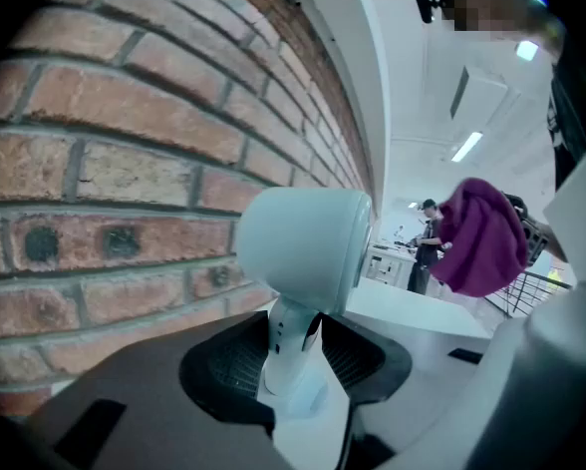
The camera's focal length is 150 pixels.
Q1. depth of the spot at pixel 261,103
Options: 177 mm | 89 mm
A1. 177 mm

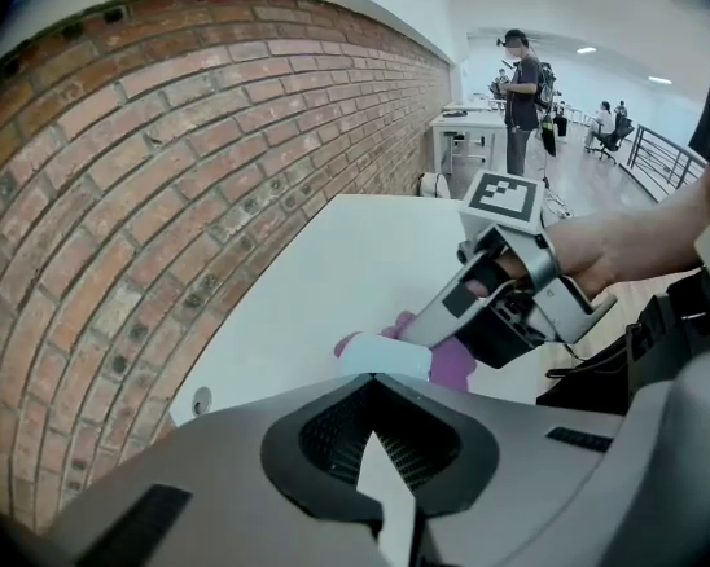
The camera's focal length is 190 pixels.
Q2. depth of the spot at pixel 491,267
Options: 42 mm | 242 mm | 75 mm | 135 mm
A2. 135 mm

